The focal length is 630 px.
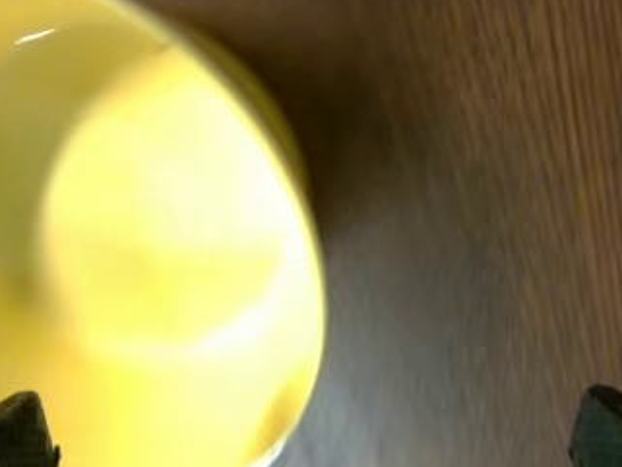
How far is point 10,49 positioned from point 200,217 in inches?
2.25

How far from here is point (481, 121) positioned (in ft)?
0.44

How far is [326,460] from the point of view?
0.588 ft

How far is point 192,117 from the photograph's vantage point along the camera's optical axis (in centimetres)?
14.2

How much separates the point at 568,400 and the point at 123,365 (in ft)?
0.38

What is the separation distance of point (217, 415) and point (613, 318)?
9.4cm

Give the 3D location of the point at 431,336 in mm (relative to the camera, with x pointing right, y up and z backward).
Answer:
(30, -25, -157)

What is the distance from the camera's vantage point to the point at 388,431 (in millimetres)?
171

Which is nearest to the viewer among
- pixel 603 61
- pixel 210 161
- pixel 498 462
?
pixel 603 61

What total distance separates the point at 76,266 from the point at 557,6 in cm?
12.9

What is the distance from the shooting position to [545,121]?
0.13m

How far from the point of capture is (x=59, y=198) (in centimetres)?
15.7

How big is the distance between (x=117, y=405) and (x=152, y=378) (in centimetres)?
1.1

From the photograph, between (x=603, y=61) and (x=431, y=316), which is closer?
(x=603, y=61)

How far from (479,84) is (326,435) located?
10.2 cm

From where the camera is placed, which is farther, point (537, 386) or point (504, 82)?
point (537, 386)

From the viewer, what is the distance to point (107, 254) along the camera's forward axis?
0.16m

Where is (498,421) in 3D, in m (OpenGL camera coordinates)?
(0.048, -0.048, -0.164)

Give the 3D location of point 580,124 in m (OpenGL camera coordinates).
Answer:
(0.056, 0.023, -0.129)

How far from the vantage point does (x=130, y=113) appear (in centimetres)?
14.5

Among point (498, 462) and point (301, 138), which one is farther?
point (498, 462)

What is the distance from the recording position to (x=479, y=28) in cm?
12.5

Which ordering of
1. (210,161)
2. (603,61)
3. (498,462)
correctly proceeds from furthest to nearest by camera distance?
(498,462), (210,161), (603,61)
